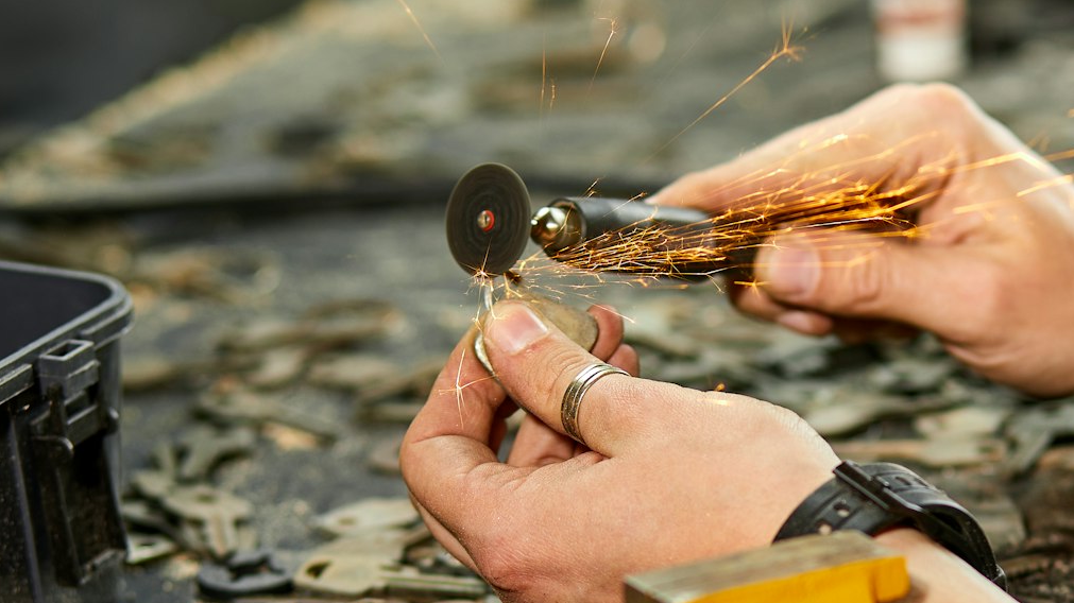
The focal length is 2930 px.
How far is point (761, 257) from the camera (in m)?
0.886
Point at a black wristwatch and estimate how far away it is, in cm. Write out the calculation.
Location: (889, 510)
Edges: (808, 493), (987, 537)
Span in pixels = sqrt((987 - 808)^2 + (537 - 493)^2) = 184 px
Real span: about 4.6 cm
Depth = focal length * real span / span in pixels = 2930 * 4.6 / 184 = 73.2 cm
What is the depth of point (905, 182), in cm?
89.1
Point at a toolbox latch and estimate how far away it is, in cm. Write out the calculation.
Location: (75, 461)
Edges: (65, 342), (84, 582)
Span in pixels = sqrt((84 - 65)^2 + (582 - 342)^2) = 241 px
Real span: about 6.6 cm
Depth = focal length * real span / span in pixels = 2930 * 6.6 / 241 = 80.2 cm
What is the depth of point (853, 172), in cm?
89.0
